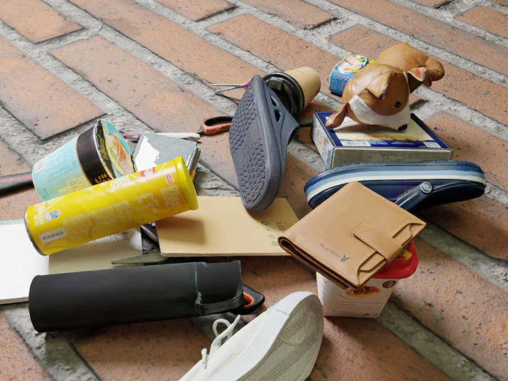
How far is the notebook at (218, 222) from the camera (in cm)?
76.9
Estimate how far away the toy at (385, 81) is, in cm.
88.4
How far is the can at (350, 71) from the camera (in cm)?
107.7
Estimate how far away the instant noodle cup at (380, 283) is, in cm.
68.5
